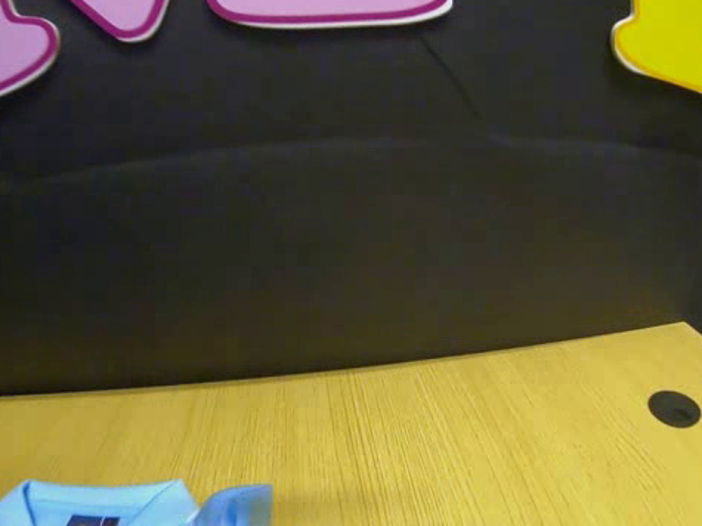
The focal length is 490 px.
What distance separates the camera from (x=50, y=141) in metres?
0.260

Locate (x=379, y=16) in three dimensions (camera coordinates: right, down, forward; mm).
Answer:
(29, -177, 265)

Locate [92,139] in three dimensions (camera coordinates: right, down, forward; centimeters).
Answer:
(-16.1, -9.9, 26.8)

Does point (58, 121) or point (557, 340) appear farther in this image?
point (557, 340)

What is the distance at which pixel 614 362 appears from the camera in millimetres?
422

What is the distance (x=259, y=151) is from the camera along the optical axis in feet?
0.981

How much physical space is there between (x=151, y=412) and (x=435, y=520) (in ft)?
0.886

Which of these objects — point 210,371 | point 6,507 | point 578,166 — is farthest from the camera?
point 210,371

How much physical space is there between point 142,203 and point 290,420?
231mm

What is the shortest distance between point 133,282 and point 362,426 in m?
0.226

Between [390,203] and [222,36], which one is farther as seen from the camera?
[390,203]

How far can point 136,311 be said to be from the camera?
35.1 cm

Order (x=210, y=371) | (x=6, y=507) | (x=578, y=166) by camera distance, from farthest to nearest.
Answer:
(x=210, y=371)
(x=578, y=166)
(x=6, y=507)

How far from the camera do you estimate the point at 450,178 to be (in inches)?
13.21

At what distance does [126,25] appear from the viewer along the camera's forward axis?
23.2cm

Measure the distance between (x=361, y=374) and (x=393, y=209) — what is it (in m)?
0.184

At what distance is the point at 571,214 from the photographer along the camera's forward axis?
369 millimetres

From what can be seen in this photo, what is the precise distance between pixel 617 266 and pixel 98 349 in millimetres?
490

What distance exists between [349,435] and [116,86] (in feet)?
1.098

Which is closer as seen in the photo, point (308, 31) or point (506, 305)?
point (308, 31)

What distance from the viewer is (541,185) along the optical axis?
351mm

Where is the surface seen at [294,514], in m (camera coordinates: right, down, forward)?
(-0.030, 0.190, 0.275)

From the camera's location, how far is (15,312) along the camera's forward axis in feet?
1.067
